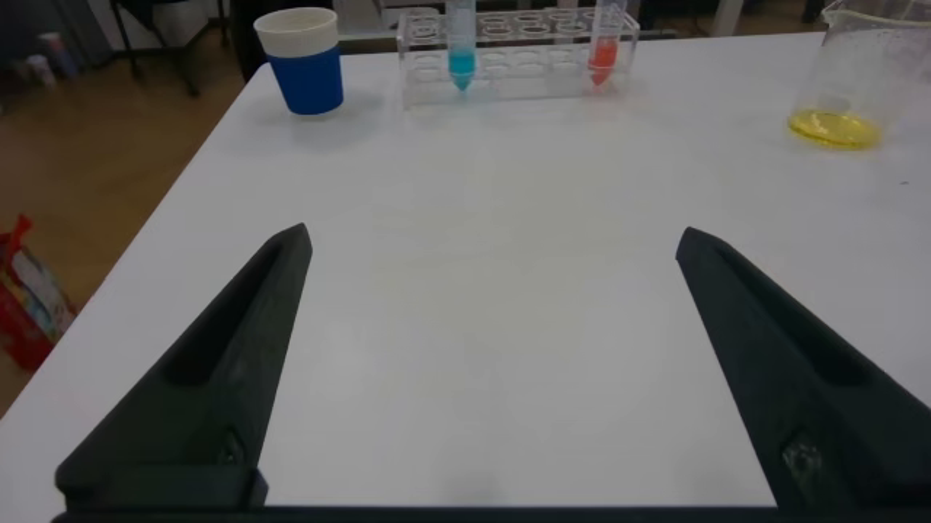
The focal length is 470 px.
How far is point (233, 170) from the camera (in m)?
0.422
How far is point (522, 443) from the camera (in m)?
0.233
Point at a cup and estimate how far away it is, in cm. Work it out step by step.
Location: (298, 37)
Endpoints: (271, 63), (339, 58)
Apparent size = sqrt((339 - 271)^2 + (63 - 58)^2) = 68 px
Real size ≈ 6.4 cm
Depth = focal length * real size / apparent size = 470 * 6.4 / 68 = 44.2 cm
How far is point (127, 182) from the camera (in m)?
1.757
